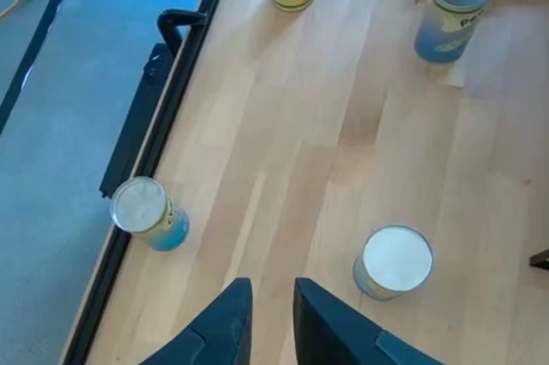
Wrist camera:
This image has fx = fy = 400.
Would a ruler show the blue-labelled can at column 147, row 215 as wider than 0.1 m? nope
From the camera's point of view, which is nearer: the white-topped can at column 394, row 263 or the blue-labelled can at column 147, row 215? the white-topped can
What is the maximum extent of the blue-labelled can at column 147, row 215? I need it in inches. ~4.3 in
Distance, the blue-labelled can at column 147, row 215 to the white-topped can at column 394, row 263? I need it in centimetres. ~26.9 cm
